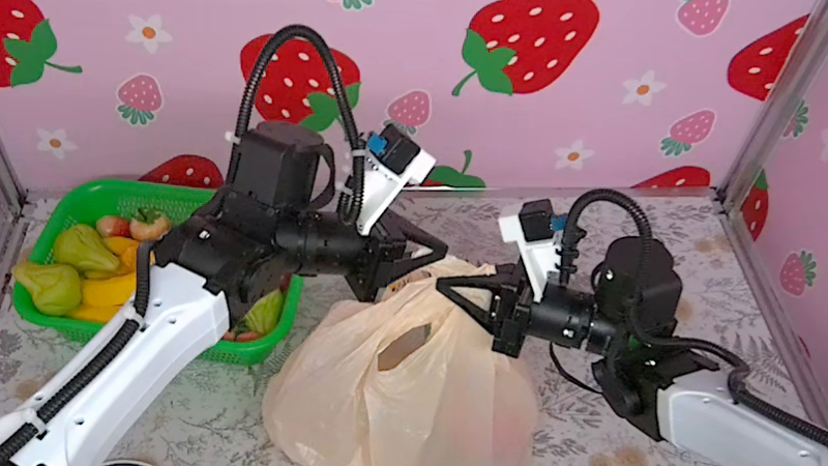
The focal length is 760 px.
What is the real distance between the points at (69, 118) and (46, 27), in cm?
15.2
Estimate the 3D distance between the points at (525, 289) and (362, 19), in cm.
49.0
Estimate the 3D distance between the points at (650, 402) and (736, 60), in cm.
67.9
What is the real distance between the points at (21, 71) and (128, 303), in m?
0.71
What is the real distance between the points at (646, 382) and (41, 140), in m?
0.96
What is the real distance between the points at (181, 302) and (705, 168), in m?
1.03
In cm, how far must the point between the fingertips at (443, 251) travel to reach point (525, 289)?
8.7
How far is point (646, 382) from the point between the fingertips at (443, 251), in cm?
21.6
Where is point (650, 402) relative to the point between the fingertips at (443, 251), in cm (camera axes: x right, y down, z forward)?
16.7, 13.2, -8.1
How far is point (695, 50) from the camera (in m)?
1.08
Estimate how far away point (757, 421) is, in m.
0.56
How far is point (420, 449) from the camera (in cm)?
81.9
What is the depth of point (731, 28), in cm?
104.9
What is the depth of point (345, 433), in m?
0.82
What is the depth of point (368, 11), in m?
1.03
